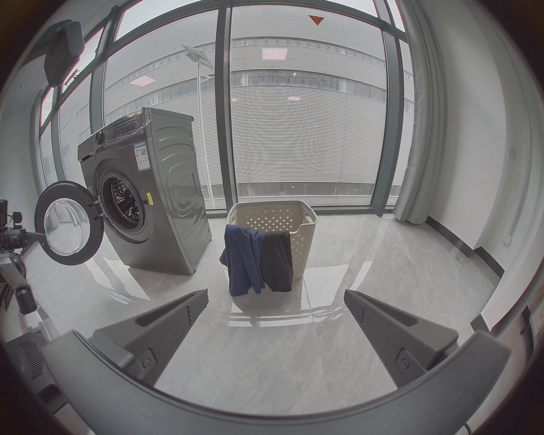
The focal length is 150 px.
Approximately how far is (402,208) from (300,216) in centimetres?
119.3

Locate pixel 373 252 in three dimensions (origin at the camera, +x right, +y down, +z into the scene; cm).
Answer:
(70.4, 24.6, 88.9)

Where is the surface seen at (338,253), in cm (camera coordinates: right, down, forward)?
(43.2, 24.0, 90.7)

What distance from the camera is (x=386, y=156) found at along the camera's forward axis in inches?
44.58

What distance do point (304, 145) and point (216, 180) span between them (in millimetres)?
830

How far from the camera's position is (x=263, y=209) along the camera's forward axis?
0.792 m

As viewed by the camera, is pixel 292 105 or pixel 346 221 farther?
pixel 346 221

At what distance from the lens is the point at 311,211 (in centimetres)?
67.8

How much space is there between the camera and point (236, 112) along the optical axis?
1020mm

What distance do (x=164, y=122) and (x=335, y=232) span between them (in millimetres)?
1283

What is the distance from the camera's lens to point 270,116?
105.2 cm

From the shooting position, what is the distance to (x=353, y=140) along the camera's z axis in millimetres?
1153

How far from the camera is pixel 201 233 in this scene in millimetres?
885

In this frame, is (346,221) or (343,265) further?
(346,221)

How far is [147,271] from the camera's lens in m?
0.734

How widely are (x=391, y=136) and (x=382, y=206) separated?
685mm

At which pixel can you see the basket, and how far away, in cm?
(283, 218), 82.1 cm

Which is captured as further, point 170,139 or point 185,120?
point 185,120
